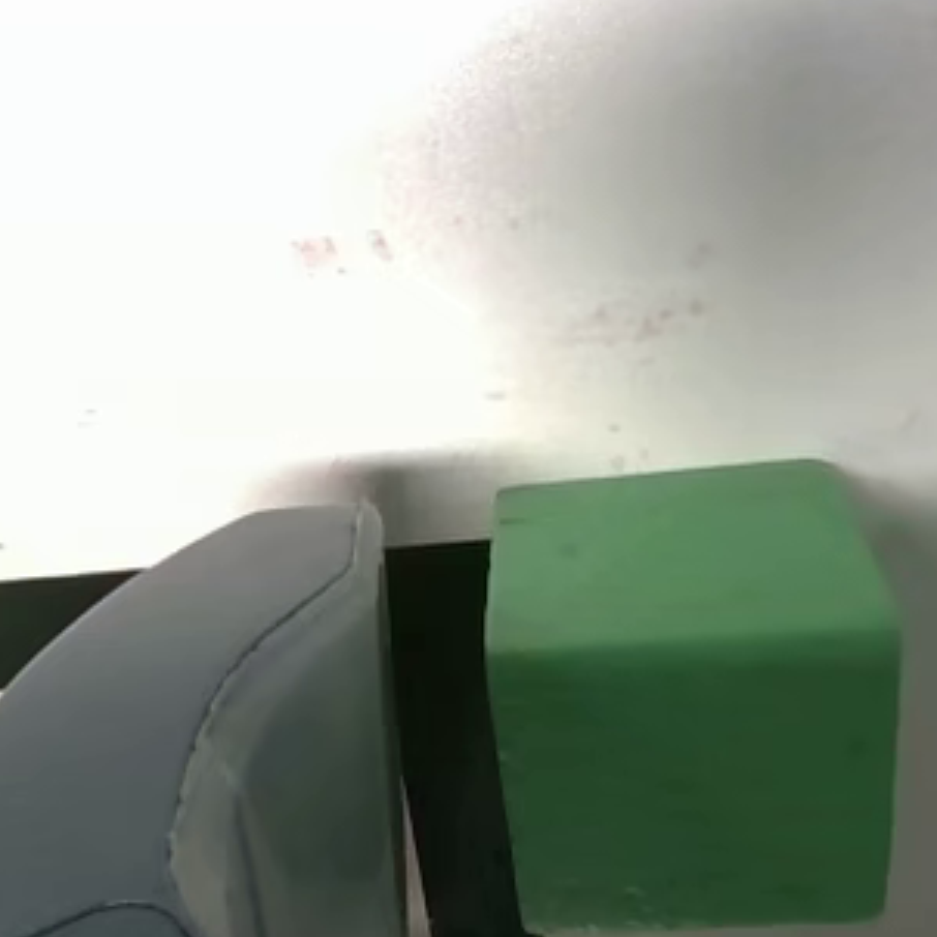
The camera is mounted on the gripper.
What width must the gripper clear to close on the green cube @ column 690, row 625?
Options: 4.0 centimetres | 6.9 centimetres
4.0 centimetres
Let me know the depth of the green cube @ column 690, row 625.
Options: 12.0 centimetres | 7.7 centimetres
12.0 centimetres
